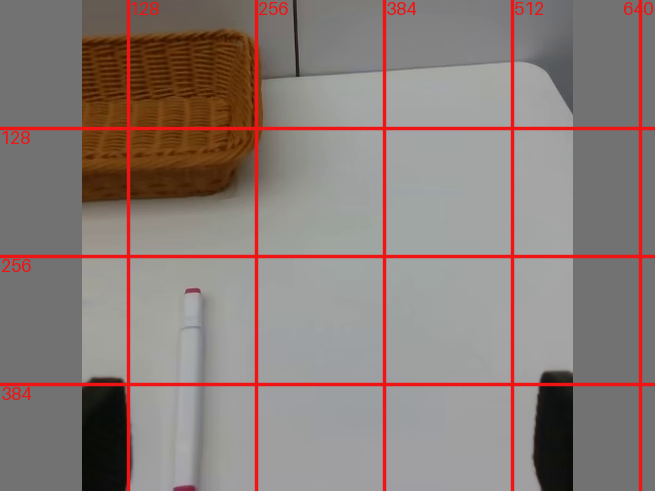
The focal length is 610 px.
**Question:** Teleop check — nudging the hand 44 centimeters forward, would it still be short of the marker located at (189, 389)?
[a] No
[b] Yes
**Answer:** a

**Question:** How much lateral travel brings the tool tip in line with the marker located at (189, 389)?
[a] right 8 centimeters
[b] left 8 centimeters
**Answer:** b

